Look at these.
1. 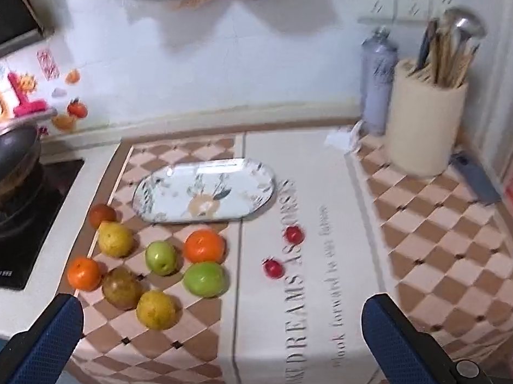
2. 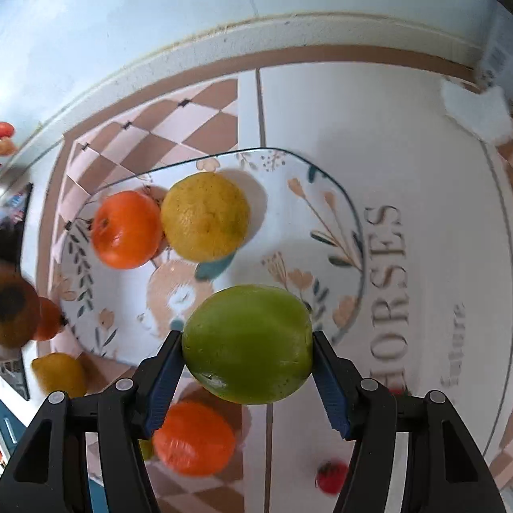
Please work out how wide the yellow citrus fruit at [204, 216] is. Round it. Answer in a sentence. The yellow citrus fruit at [204, 216] measures 5 centimetres across.
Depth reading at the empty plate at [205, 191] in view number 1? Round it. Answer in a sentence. The picture puts the empty plate at [205, 191] in view number 1 at a depth of 66 centimetres.
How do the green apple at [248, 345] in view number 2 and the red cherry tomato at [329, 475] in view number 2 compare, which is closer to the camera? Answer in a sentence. Checking the green apple at [248, 345] in view number 2 against the red cherry tomato at [329, 475] in view number 2, the one with less depth is the green apple.
